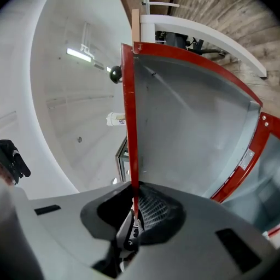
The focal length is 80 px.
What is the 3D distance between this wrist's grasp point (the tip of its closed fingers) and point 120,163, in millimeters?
835

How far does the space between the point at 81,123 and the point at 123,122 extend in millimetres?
3585

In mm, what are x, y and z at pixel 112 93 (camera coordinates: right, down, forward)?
(-1956, -3443, 5416)

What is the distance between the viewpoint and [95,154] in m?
4.190

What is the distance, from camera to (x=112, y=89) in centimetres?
530.6

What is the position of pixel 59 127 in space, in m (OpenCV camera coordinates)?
(-2.668, -0.424, 2.068)

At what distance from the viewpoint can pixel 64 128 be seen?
2251 millimetres

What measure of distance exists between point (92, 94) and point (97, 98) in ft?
1.348

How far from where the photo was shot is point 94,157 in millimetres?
4150

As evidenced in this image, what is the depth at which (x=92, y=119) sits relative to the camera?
147.94 inches

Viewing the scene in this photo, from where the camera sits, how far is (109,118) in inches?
19.33

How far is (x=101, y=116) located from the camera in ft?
14.739

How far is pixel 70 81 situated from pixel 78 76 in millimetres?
477

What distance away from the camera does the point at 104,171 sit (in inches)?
194.46

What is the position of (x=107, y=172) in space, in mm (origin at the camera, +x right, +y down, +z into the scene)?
(-2270, 2288, 5318)

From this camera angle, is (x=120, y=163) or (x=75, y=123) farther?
(x=75, y=123)

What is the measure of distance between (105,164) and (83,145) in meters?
2.300

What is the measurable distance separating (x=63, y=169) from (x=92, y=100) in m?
3.611

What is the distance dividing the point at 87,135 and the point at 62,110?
5.538ft

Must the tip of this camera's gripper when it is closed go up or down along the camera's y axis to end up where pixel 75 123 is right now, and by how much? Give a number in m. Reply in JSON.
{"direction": "up", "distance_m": 0.712}

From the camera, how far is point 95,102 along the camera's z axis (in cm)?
381.1
